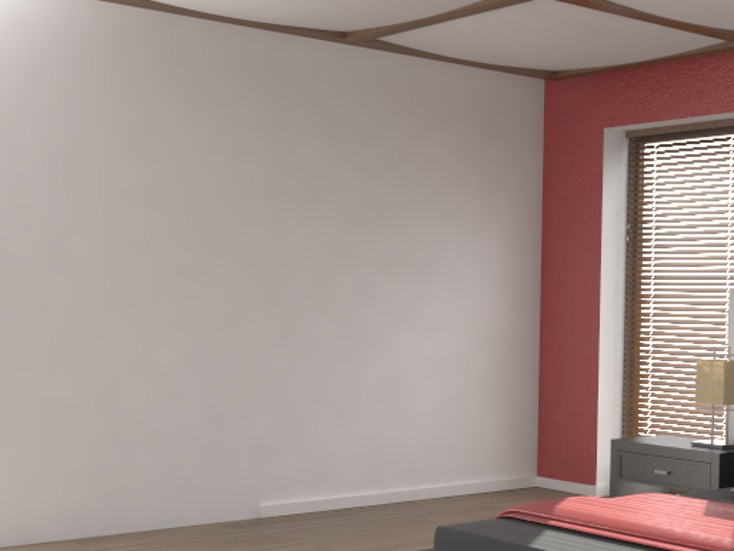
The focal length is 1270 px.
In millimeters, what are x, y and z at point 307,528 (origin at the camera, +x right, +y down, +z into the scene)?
(-285, 1221, 6100)

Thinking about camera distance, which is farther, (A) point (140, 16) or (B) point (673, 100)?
(B) point (673, 100)

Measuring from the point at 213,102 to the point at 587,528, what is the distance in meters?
3.02

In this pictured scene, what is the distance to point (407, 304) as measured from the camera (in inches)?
274

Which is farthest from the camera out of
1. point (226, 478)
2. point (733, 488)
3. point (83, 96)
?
point (226, 478)

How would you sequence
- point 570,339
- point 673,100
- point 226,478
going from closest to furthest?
point 226,478
point 673,100
point 570,339

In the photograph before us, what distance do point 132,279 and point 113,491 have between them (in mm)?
988

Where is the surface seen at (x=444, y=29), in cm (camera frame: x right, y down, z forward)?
(36, -113, 590)

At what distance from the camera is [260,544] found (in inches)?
225

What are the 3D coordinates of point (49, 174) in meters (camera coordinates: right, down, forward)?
(-1.39, -0.44, 5.82)

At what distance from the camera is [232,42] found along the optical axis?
6348mm

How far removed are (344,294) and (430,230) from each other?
0.67 m

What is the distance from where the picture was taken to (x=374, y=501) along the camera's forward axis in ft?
22.3

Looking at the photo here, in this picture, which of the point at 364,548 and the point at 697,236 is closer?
the point at 364,548

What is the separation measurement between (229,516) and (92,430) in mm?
842

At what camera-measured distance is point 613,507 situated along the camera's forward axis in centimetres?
455

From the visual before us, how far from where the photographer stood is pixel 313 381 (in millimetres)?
6600

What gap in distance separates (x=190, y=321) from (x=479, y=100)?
2.19 m

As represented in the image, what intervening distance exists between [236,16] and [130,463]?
2103mm

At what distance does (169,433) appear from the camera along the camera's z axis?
6.13 metres

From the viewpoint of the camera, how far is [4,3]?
572 centimetres

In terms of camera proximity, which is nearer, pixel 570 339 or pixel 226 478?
pixel 226 478

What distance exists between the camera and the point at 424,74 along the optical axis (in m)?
7.03
